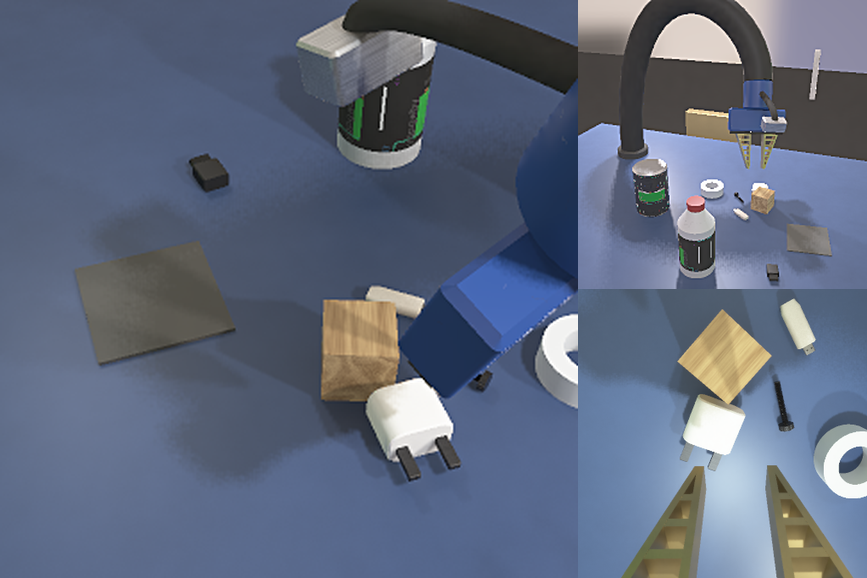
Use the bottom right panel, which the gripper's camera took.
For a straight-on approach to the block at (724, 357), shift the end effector 1 cm to the left and 5 cm up.
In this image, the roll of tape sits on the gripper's right.
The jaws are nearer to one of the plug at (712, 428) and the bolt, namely the plug.
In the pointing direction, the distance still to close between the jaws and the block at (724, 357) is 5 cm.
